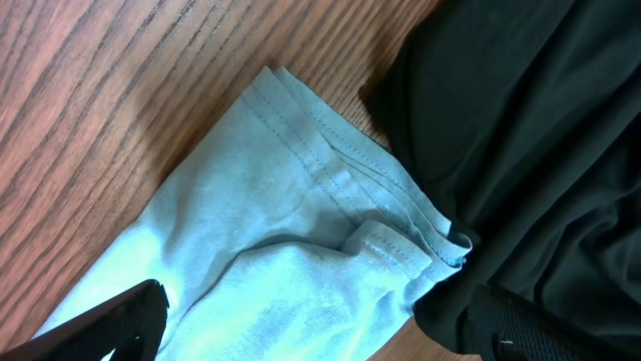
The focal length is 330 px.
What's the z-distance of pixel (178, 209) from the camera? 159 mm
Is pixel (147, 140) nearer the camera than pixel (313, 287), or is it the reverse? pixel (147, 140)
What's the z-distance of pixel (572, 338) from the camera? 61 mm
